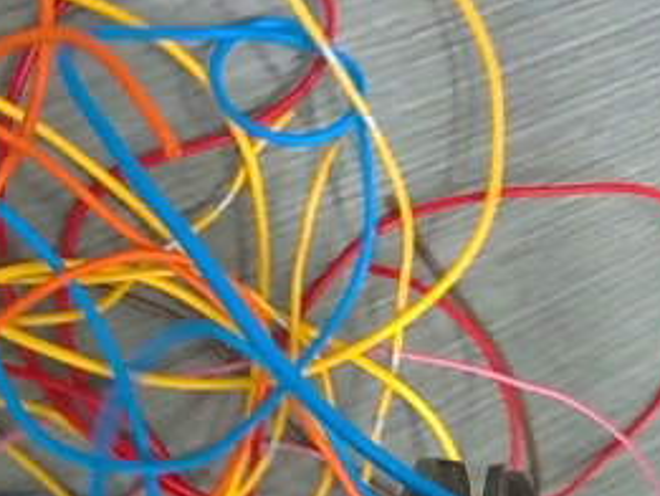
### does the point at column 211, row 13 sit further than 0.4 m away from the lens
no

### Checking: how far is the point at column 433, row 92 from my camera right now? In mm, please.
Roughly 196 mm from the viewpoint.

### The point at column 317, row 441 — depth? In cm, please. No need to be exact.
20 cm.

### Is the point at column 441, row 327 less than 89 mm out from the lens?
no

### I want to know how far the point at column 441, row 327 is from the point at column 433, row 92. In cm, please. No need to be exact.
5 cm or so.

